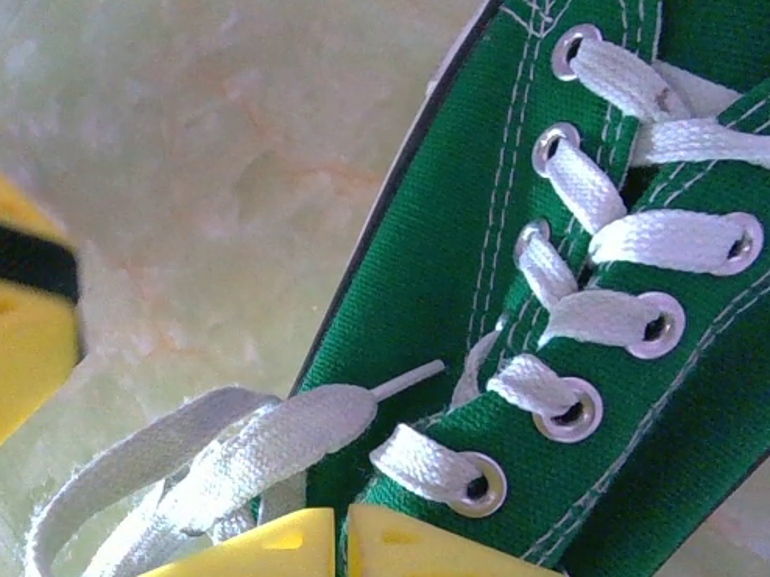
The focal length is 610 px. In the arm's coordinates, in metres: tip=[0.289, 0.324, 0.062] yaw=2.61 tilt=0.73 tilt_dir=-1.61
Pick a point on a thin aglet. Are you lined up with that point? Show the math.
Thin aglet: pixel (413, 379)
Where the gripper would land if it went straight down: (425, 495)
Gap right in the image: about 0.006 m
Gap up in the image: about 0.025 m
Image right, in the arm's axes = (cos(yaw), sin(yaw)) = (cos(2.61), sin(2.61)) = (-0.862, 0.507)
Image up, in the arm's axes = (-sin(yaw), cos(yaw)) = (-0.507, -0.862)
Move = gap right * image right + gap up * image up = 0.006 * (-0.862, 0.507) + 0.025 * (-0.507, -0.862) = (-0.018, -0.019) m
Target = tip + move = (0.289, 0.324) + (-0.018, -0.019) = (0.271, 0.305) m
Length of the move = sqrt((-0.018)^2 + (-0.019)^2) = 0.026 m
Lined up (within 0.02 m)? 0.026 >= 0.02, so no
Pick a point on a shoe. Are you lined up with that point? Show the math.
Shoe: pixel (703, 438)
Where the gripper would land if it went straight down: (425, 495)
Gap right in the image: about 0.052 m
Gap up in the image: about 0.013 m
Image right, in the arm's axes = (cos(yaw), sin(yaw)) = (cos(2.61), sin(2.61)) = (-0.862, 0.507)
Image up, in the arm's axes = (-sin(yaw), cos(yaw)) = (-0.507, -0.862)
Move = gap right * image right + gap up * image up = 0.052 * (-0.862, 0.507) + 0.013 * (-0.507, -0.862) = (-0.051, 0.015) m
Target = tip + move = (0.289, 0.324) + (-0.051, 0.015) = (0.238, 0.339) m
Length of the move = sqrt((-0.051)^2 + 0.015^2) = 0.053 m
Lined up (within 0.02 m)? 0.053 >= 0.02, so no
